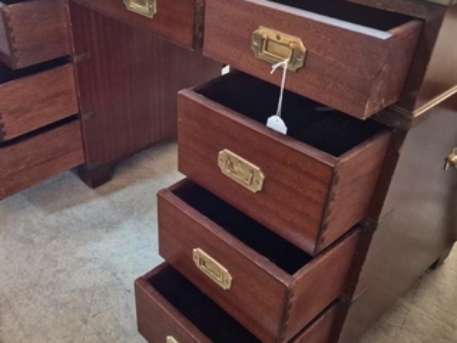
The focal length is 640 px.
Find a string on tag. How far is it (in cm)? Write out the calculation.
Location: (278, 116)
Edge pixels: (278, 132), (285, 59)
Size in the image = sqrt((285 - 278)**2 + (132 - 59)**2) = 73 px
True size ~ 12.5 cm
Depth = focal length * true size / size in the image = 640 * 12.5 / 73 = 109.6 cm
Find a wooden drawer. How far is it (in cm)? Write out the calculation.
Location: (327, 39)
Edge pixels: (207, 13), (407, 68)
Size in the image = sqrt((407 - 207)**2 + (68 - 13)**2) = 207 px
True size ~ 32.4 cm
Depth = focal length * true size / size in the image = 640 * 32.4 / 207 = 100.2 cm
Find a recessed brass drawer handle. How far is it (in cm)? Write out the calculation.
Location: (278, 48)
Edge pixels: (252, 36), (304, 59)
Size in the image = sqrt((304 - 252)**2 + (59 - 36)**2) = 57 px
True size ~ 9.1 cm
Depth = focal length * true size / size in the image = 640 * 9.1 / 57 = 102.2 cm
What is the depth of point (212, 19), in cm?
111.8
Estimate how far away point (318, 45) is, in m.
0.981
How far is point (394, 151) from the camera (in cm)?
109.1
